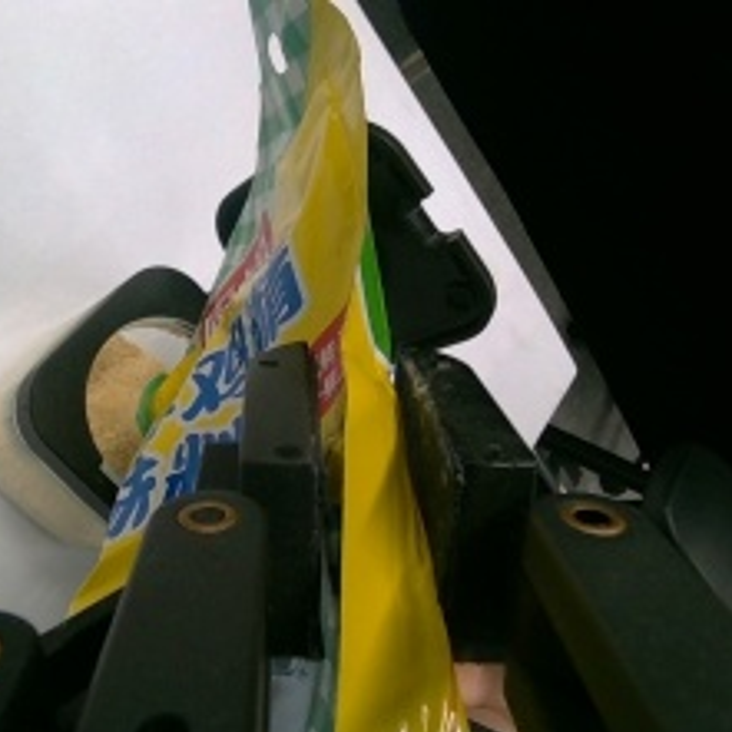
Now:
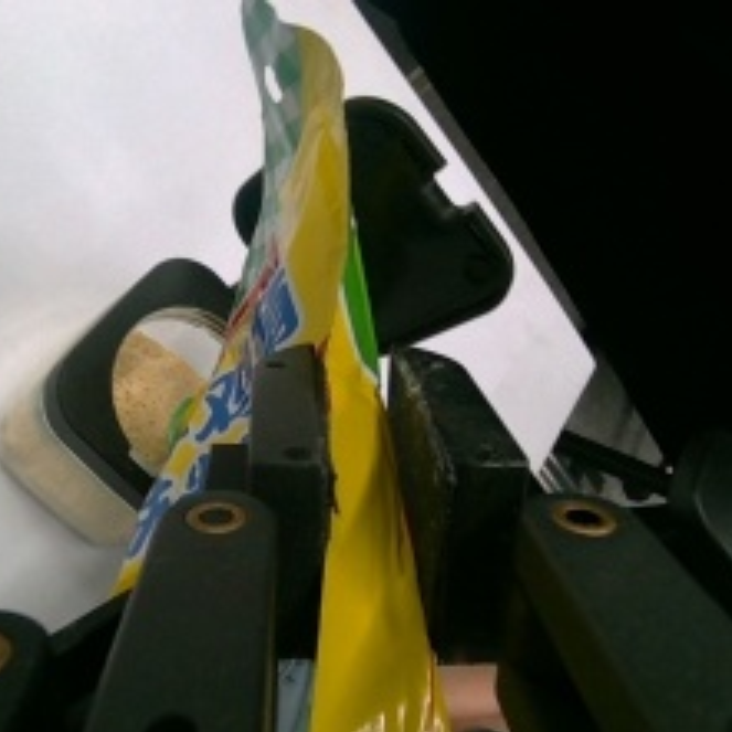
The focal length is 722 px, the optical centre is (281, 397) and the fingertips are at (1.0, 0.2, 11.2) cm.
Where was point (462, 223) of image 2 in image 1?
[446, 249]
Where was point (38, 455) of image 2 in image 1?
[9, 458]
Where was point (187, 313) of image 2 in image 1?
[165, 322]
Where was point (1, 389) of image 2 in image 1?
out of view
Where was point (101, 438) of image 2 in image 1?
[72, 452]
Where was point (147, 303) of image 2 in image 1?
[125, 312]
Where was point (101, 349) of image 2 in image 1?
[77, 357]
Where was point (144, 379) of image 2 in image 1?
[118, 386]
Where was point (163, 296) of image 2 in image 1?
[142, 306]
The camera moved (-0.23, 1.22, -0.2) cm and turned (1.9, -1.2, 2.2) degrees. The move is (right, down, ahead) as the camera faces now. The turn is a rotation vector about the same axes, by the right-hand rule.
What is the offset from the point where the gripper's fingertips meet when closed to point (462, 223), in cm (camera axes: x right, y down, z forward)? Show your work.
In image 1: (446, 249)
Lens distortion: small
Corrected for the turn = (446, 249) rotated by (-1.9, 1.2, -2.2) degrees = (456, 267)
Parallax in y = 267 - 223 = 44 px
Pixels from centre = 267 - 397 = -130 px
Depth = (focal length × move down - pixels from centre × move ahead) / parallax = (722 × 1.22 - (-130) × (-0.2)) / 44 = (880.84 - 26) / 44 = 854.84 / 44 = 19.4 cm
Right of the camera = (x - centre x) × depth / focal length = (462 - 281) × 19.4 / 722 = 4.9 cm
Down from the camera = (y - centre y) × depth / focal length = (223 - 397) × 19.4 / 722 = -4.7 cm
From the fingertips = (right, down, depth) - fingertips = (4.9, -4.7, 19.4) - (1.0, 0.2, 11.2) = (3.9, -4.9, 8.2) cm
Would the fingertips close on that exact spot? no
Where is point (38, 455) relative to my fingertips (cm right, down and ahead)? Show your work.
In image 1: (9, 458)
Lens distortion: small
Corrected for the turn = (9, 458) rotated by (-1.9, 1.2, -2.2) degrees = (28, 492)
Parallax in y = 492 - 455 = 37 px
Pixels from centre = 492 - 397 = 95 px
Depth = (focal length × move down - pixels from centre × move ahead) / parallax = (722 × 1.22 - 95 × (-0.2)) / 37 = (880.84 - (-19)) / 37 = 899.84 / 37 = 24.3 cm
Right of the camera = (x - centre x) × depth / focal length = (38 - 281) × 24.3 / 722 = -8.2 cm
Down from the camera = (y - centre y) × depth / focal length = (455 - 397) × 24.3 / 722 = 2.0 cm
From the fingertips = (right, down, depth) - fingertips = (-8.2, 2.0, 24.3) - (1.0, 0.2, 11.2) = (-9.2, 1.8, 13.1) cm
Would the fingertips close on that exact spot? no
